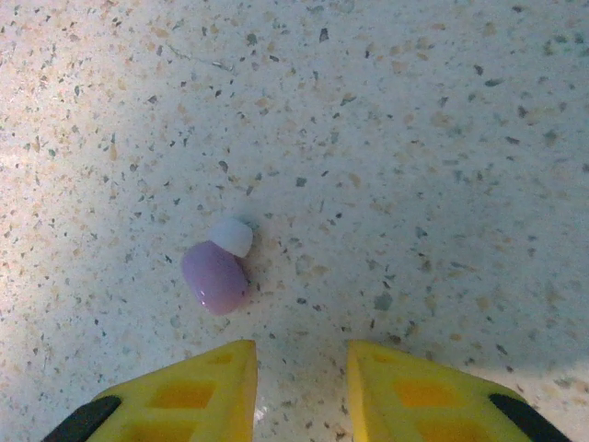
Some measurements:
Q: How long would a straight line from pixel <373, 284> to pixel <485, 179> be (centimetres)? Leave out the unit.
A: 4
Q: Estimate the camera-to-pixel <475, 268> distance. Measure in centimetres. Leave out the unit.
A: 9
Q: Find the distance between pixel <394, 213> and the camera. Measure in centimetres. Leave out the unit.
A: 9
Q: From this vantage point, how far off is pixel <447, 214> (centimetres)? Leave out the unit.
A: 9
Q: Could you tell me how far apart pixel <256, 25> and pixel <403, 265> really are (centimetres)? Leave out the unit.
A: 8
